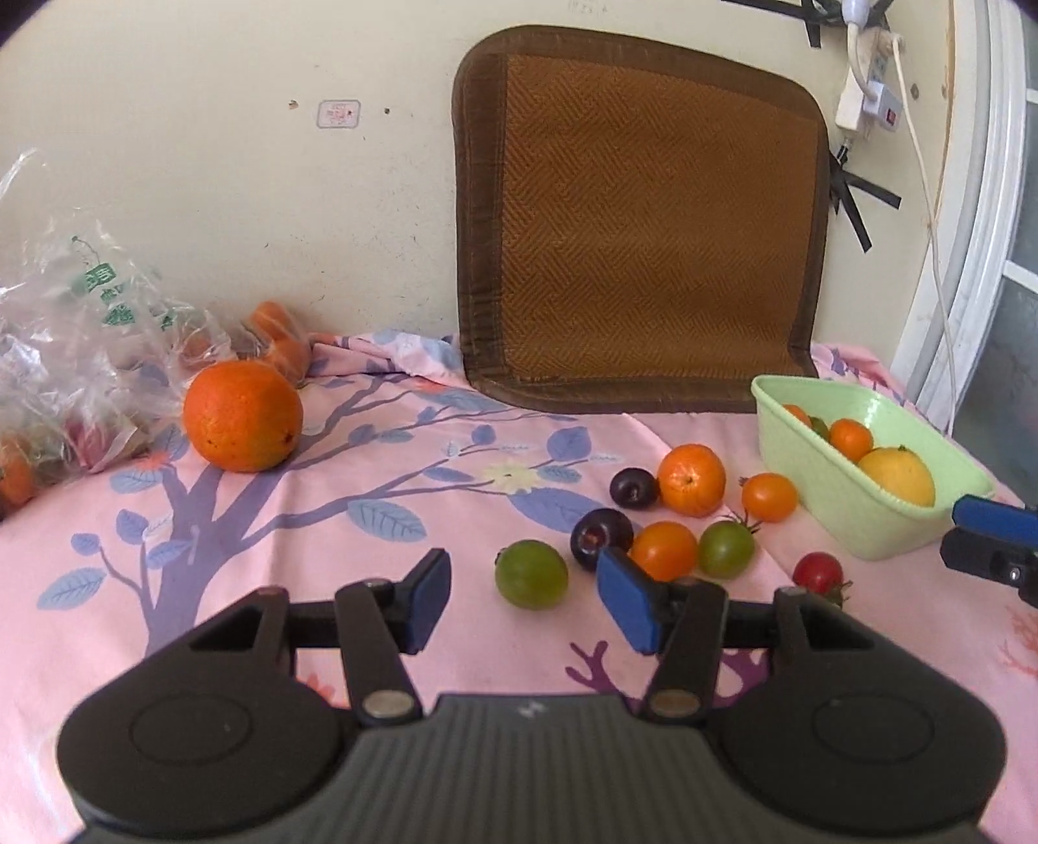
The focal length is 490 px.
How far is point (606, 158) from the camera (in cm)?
35.1
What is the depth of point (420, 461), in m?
0.279
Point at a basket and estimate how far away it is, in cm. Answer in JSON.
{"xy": [877, 526], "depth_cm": 22.0}
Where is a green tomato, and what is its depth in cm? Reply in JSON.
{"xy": [726, 543], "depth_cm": 21.3}
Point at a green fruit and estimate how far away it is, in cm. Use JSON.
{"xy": [531, 575], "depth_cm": 18.6}
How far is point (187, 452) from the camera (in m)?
0.248
